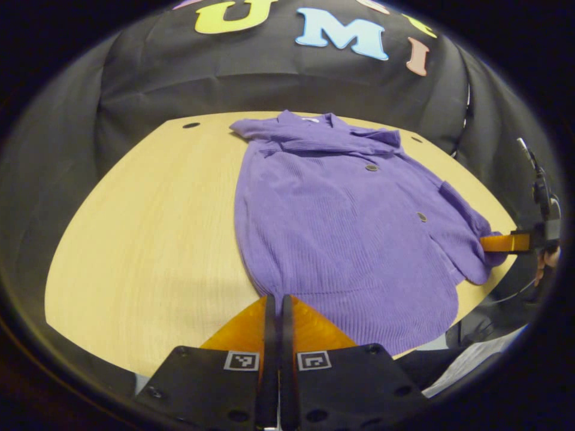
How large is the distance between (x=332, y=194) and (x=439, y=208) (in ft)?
0.66

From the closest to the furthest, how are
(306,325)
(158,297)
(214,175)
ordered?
1. (306,325)
2. (158,297)
3. (214,175)

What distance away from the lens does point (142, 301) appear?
0.13m

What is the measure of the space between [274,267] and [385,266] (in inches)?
4.50

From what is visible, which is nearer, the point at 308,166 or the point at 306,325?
the point at 306,325

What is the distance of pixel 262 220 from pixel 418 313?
204mm

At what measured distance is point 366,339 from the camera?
11.6 centimetres

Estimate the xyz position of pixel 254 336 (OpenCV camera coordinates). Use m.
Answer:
(-0.017, 0.075, 0.084)

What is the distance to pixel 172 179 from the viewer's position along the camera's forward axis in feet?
0.91

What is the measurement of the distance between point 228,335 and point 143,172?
375mm

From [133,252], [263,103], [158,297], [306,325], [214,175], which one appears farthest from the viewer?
[263,103]

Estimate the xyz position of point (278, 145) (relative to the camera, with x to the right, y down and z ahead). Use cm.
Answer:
(-1.6, -15.3, 34.5)

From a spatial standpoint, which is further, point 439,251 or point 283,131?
point 283,131

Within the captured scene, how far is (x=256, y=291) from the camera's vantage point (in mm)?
155

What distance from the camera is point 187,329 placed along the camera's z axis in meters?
0.12

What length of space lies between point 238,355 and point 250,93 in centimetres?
81.0

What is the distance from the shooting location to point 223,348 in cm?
7.1

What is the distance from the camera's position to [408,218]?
230mm

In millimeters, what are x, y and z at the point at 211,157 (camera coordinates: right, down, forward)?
(-147, -130, 336)

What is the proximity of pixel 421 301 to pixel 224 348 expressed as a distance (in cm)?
18.3

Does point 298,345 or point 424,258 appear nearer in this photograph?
point 298,345

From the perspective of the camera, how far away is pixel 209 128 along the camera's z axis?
0.48 m

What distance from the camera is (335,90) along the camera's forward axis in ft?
1.96
